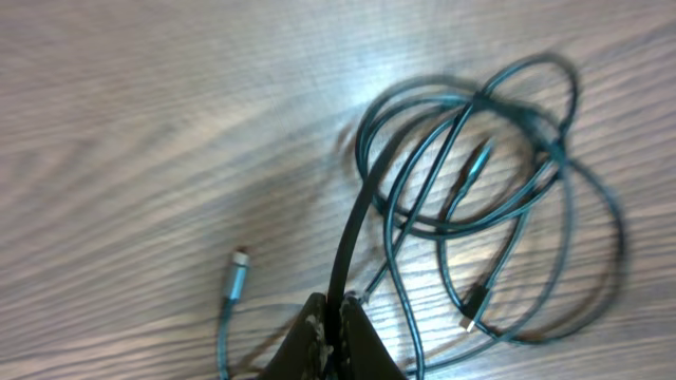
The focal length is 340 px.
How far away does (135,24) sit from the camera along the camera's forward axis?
20.3 centimetres

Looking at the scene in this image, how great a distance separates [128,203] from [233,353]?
4.56 inches

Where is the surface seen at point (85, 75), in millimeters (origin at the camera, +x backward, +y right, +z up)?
(-203, -152, 69)

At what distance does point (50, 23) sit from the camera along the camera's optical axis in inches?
7.87

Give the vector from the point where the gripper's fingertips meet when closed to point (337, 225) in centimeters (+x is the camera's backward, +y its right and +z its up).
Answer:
(-12.3, 0.0, 1.2)

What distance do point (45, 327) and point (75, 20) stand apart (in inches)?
7.45

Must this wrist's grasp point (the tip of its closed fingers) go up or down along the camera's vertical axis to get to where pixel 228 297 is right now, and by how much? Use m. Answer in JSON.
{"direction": "down", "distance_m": 0.032}

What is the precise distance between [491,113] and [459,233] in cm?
7.9

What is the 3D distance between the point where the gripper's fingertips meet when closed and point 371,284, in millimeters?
129

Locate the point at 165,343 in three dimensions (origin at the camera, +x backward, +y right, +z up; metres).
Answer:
(-0.218, -0.111, -0.098)

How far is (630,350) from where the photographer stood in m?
0.236

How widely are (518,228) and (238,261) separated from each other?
18.1cm

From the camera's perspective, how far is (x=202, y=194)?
212 millimetres

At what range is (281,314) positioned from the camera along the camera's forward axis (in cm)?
22.1

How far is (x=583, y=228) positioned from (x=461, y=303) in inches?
3.80

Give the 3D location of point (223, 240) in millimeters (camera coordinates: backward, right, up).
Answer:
(-215, -73, -31)

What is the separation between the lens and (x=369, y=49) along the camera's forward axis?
0.211m

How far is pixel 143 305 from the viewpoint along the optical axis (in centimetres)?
21.5

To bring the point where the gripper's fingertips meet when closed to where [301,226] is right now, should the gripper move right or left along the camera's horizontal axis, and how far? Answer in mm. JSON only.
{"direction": "left", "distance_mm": 23}

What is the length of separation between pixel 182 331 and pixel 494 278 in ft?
0.673

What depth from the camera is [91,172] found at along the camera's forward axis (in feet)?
0.681

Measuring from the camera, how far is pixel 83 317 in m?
0.214
